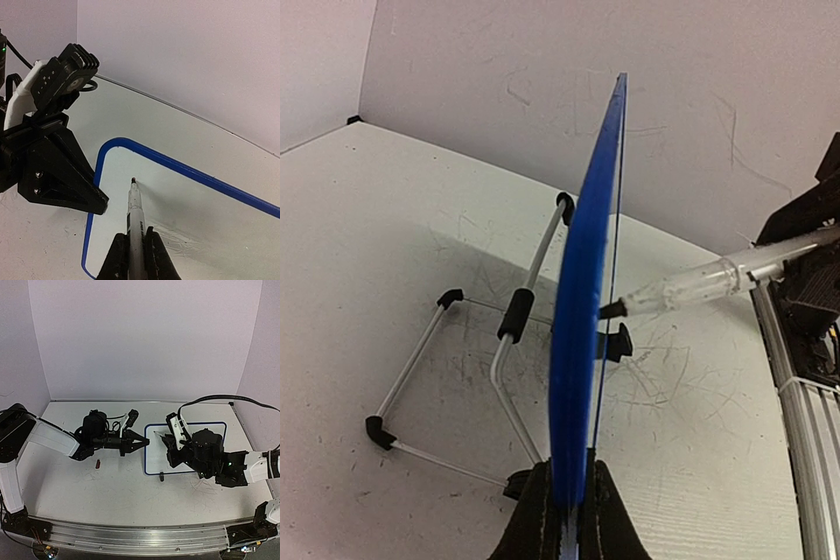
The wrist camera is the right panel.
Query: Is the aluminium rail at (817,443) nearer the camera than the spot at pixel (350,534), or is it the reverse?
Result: I'd say the spot at pixel (350,534).
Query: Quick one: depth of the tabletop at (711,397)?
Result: Maybe 35.1 centimetres.
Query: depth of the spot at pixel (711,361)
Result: 39.3 centimetres from the camera.
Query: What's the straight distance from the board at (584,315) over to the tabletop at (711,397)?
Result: approx 34.8 centimetres
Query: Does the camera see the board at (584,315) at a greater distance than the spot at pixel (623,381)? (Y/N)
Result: N
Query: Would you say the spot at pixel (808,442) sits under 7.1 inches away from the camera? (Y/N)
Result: N
